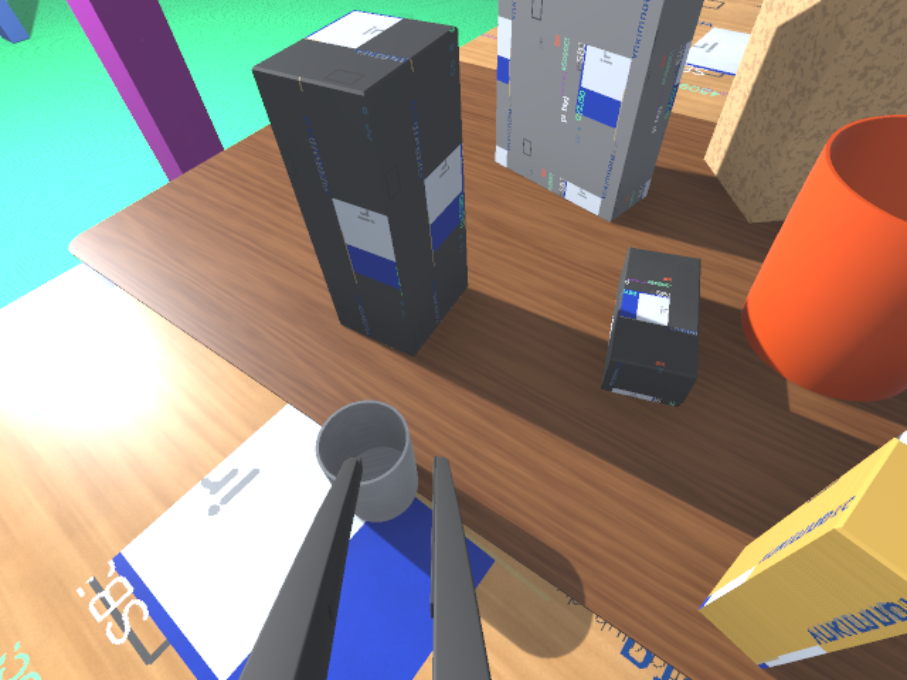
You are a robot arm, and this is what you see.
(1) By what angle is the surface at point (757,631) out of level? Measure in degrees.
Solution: 90
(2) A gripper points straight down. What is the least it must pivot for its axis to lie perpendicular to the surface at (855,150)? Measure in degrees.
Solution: 89
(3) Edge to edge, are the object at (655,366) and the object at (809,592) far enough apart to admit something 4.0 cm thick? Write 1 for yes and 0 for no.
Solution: 1
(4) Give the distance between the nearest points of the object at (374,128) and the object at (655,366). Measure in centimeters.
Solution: 7.7
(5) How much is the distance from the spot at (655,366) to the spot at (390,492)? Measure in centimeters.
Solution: 11.7
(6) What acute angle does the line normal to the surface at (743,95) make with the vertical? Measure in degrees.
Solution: 90
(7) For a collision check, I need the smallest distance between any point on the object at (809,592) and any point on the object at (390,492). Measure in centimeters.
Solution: 10.5
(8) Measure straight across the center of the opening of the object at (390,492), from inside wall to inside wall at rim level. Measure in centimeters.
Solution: 3.0
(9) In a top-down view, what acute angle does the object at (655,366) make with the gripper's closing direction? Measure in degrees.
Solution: 71
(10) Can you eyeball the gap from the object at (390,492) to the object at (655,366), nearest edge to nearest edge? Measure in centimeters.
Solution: 8.9
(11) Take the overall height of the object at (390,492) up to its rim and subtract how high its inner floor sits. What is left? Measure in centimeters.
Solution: 3.4
